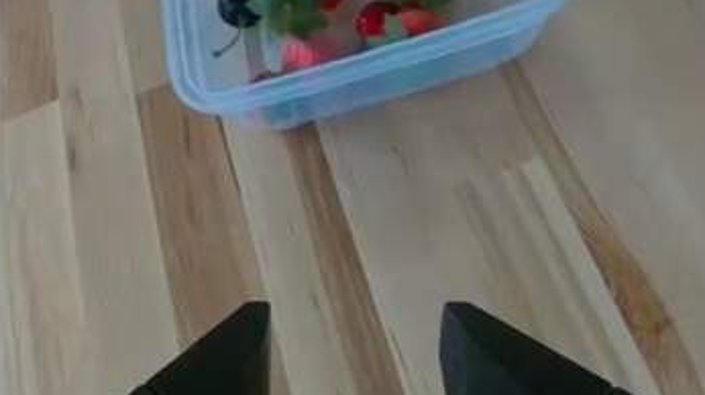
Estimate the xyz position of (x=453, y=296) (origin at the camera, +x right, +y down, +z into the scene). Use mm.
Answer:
(40, 40, 269)

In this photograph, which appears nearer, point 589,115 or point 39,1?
point 589,115

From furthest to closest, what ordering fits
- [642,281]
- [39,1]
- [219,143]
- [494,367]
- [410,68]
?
[39,1], [219,143], [410,68], [642,281], [494,367]

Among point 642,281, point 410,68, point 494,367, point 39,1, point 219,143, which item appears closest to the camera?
point 494,367

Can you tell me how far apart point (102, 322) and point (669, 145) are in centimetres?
25.7

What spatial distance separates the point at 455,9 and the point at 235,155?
4.99 inches

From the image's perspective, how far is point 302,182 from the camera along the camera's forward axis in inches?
11.97

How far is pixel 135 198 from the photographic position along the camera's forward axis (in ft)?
1.047

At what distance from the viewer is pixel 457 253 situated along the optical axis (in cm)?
27.6

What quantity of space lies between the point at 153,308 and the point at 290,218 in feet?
0.243

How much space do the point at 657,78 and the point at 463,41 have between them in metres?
0.093

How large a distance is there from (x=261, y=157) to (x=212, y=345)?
0.234m

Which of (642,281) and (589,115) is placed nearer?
(642,281)

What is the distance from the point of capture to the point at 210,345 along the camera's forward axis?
0.085 metres

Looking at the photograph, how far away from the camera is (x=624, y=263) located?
0.859ft

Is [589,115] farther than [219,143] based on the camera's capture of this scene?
No

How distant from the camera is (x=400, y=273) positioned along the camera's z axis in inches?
10.91

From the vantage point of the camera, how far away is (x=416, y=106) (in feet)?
1.012

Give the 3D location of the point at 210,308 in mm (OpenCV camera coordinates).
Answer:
(-63, 49, 287)

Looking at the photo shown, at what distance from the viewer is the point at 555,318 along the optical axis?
258 mm

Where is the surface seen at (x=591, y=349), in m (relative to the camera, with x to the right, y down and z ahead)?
(0.089, 0.057, 0.251)

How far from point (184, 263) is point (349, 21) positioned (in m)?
0.143

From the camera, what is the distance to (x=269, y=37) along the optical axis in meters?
0.326
